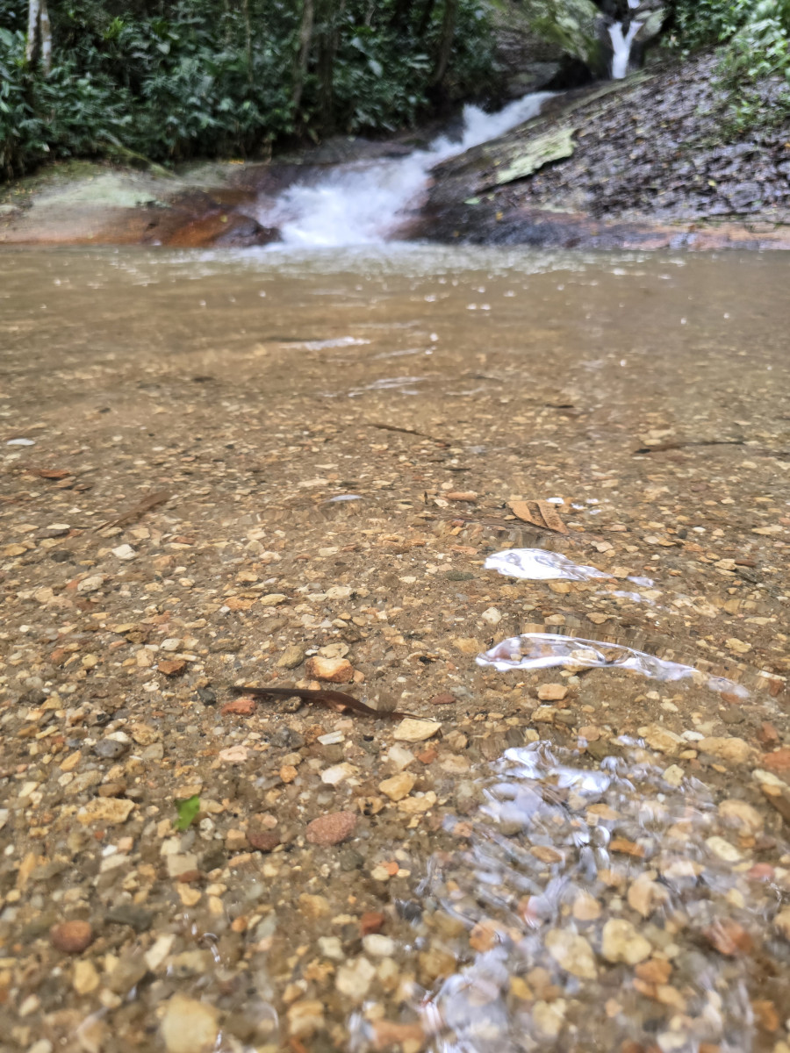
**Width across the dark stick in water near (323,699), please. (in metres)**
0.012 m

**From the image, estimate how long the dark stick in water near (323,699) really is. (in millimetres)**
130 mm

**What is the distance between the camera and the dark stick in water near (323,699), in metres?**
0.614 m

